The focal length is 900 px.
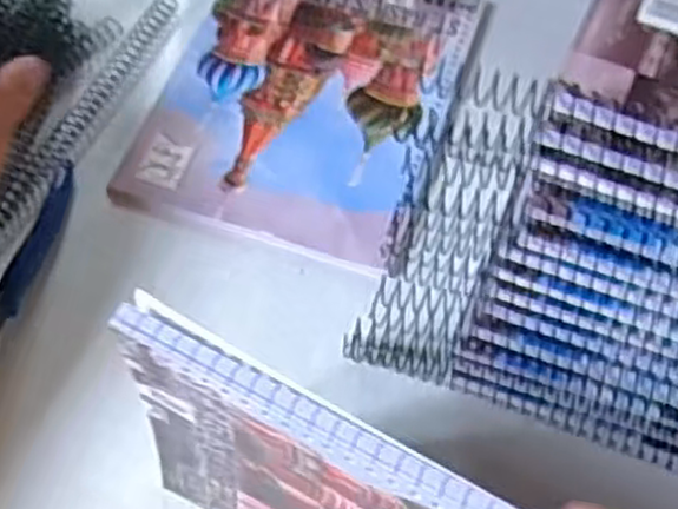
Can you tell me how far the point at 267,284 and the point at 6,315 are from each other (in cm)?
11.9

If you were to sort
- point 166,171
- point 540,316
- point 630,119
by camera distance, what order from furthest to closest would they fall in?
point 166,171, point 540,316, point 630,119

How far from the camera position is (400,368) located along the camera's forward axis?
0.401 metres

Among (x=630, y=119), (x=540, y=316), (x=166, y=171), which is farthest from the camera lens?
(x=166, y=171)

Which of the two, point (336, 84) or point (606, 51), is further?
point (336, 84)

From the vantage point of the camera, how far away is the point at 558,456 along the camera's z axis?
40.9 centimetres

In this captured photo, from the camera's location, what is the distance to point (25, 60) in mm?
411

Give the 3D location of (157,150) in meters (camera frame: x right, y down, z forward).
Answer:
(-0.093, -0.053, 0.456)

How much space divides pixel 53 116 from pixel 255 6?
133 millimetres

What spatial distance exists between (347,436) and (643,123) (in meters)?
0.133

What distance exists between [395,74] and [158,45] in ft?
0.432

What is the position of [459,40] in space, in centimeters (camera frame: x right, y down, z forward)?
(6.6, -11.9, 51.1)

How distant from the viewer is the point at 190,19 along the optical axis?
0.507 metres

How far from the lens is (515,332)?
0.364m

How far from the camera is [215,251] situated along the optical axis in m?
0.430

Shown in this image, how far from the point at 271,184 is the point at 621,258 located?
190mm

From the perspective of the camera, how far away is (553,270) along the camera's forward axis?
33.3 cm

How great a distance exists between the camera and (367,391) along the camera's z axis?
400 mm

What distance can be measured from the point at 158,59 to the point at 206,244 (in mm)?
124

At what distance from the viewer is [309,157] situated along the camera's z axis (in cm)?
46.2

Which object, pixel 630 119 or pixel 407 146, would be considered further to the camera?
pixel 407 146

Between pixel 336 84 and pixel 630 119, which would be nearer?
pixel 630 119

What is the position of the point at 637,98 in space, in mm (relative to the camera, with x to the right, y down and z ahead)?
(91, -48, 286)
